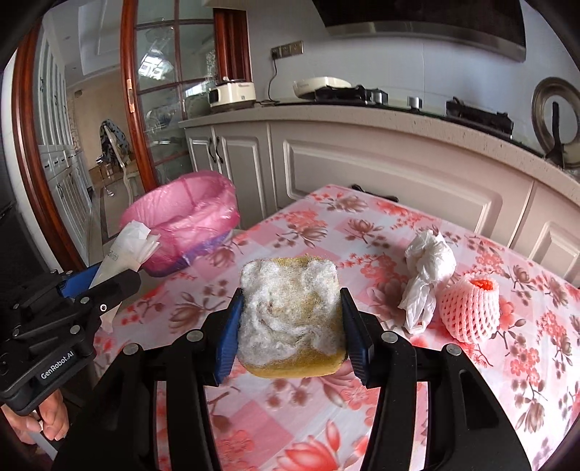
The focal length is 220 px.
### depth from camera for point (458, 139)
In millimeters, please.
295 mm.

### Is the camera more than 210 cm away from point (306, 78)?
No.

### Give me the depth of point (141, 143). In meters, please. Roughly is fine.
1.01 m.

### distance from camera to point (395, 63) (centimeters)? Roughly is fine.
68 cm.

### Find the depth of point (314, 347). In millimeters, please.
91 mm.

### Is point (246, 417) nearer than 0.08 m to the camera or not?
No.

